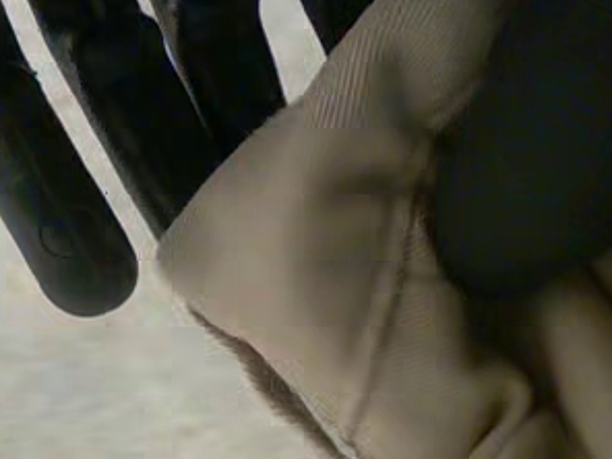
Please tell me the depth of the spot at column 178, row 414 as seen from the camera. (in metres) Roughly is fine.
0.52 metres
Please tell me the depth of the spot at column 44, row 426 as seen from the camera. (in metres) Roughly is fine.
0.51 metres
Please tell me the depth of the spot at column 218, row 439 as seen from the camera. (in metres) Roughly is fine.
0.51 metres
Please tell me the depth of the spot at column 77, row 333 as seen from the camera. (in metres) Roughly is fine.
0.53 metres
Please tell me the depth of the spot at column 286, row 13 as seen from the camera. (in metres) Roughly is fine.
0.60 metres
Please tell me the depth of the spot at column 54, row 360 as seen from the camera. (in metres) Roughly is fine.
0.52 metres
